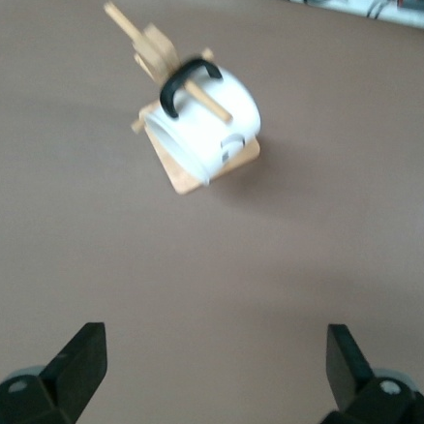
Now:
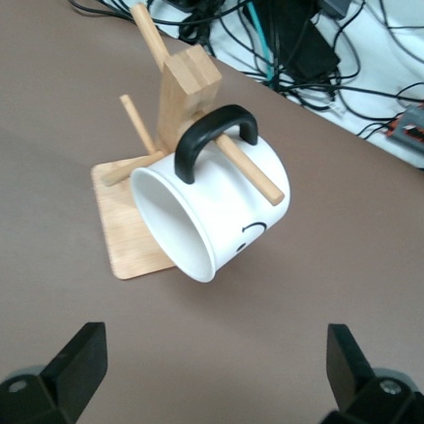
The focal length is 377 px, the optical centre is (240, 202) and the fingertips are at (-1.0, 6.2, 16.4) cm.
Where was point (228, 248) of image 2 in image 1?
[214, 161]
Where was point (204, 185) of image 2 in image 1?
[187, 118]
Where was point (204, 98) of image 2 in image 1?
[168, 59]
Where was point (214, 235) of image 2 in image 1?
[200, 154]
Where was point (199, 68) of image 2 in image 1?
[156, 42]
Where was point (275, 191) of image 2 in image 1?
[225, 113]
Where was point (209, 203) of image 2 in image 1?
[192, 131]
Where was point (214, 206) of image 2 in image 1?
[196, 132]
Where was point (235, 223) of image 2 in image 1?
[214, 139]
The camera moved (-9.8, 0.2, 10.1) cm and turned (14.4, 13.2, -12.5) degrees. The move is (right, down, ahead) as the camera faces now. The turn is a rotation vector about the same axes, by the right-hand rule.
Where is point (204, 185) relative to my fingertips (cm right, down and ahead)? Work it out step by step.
Match in image 1: (187, 118)
Lens distortion: small
Corrected for the turn = (187, 118) rotated by (-14.4, -13.2, 12.5) degrees = (107, 192)
Disparity in x = 107 - 204 = -97 px
Pixels from centre = 107 - 240 = -133 px
Depth = (focal length * move right - pixels from centre * move ahead) / disparity = (377 * (-9.8) - (-133) * 10.1) / (-97) = (-3694.6 - (-1343.3)) / (-97) = -2351.3 / (-97) = 24.2 cm
Right of the camera = (x - centre x) * depth / focal length = (204 - 240) * 24.2 / 377 = -2.3 cm
Down from the camera = (y - centre y) * depth / focal length = (185 - 202) * 24.2 / 377 = -1.1 cm
From the fingertips = (right, down, depth) - fingertips = (-2.3, -1.1, 24.2) - (-1.0, 6.2, 16.4) = (-1.3, -7.3, 7.8) cm
Between the fingers? no
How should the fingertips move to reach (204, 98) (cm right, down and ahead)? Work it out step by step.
Match in image 1: (168, 59)
Lens distortion: small
Corrected for the turn = (168, 59) rotated by (-14.4, -13.2, 12.5) degrees = (104, 133)
Disparity in x = 104 - 204 = -100 px
Pixels from centre = 104 - 240 = -136 px
Depth = (focal length * move right - pixels from centre * move ahead) / disparity = (377 * (-9.8) - (-136) * 10.1) / (-100) = (-3694.6 - (-1373.6)) / (-100) = -2321 / (-100) = 23.2 cm
Right of the camera = (x - centre x) * depth / focal length = (204 - 240) * 23.2 / 377 = -2.2 cm
Down from the camera = (y - centre y) * depth / focal length = (98 - 202) * 23.2 / 377 = -6.4 cm
From the fingertips = (right, down, depth) - fingertips = (-2.2, -6.4, 23.2) - (-1.0, 6.2, 16.4) = (-1.2, -12.6, 6.8) cm
Between the fingers? no
